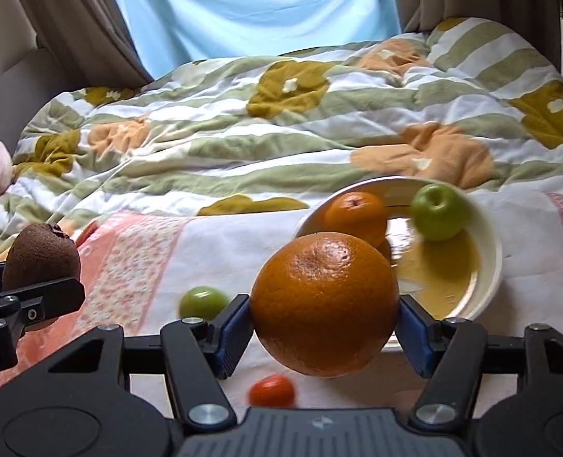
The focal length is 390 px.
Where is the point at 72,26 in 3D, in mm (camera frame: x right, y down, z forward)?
(-933, -853, 1333)

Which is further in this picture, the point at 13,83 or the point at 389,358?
the point at 13,83

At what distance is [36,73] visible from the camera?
4.436 ft

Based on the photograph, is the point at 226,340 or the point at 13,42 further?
the point at 13,42

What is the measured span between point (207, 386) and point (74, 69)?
6.145 feet

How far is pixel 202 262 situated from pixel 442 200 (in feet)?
0.881

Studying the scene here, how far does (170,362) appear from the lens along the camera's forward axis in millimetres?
80

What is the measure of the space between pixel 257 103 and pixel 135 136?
400 millimetres

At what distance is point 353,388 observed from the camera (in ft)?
0.941

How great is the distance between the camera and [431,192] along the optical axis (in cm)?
33.5

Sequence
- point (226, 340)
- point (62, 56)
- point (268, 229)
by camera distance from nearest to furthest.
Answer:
1. point (226, 340)
2. point (268, 229)
3. point (62, 56)

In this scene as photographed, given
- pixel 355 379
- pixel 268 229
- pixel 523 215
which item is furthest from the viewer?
pixel 268 229

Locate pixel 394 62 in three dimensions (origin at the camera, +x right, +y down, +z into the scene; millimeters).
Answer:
(322, -485, 1019)

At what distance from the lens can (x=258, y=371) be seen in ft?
1.057

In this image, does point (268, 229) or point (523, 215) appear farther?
point (268, 229)

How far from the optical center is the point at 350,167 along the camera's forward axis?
73.9cm

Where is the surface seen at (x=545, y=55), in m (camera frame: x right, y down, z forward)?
(0.937, -0.623, 1.046)

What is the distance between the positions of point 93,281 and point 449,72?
3.270ft

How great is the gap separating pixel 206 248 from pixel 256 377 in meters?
0.183

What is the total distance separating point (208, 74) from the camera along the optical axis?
4.098 ft

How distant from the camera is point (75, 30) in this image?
1346 millimetres

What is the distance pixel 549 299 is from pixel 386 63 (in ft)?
3.012

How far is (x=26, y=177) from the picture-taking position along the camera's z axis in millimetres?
1031
